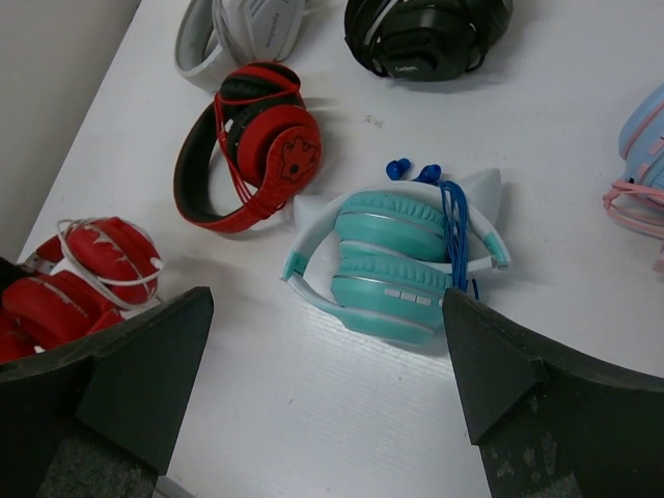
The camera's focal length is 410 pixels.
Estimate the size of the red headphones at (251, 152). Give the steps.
Physical size ≈ 17.1 cm
Edge pixels: (202, 226), (300, 82)
Size in the image = √((300 - 202)² + (226 - 82)²) = 174 px
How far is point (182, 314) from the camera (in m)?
0.12
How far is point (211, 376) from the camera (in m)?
0.39
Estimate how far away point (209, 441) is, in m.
0.37
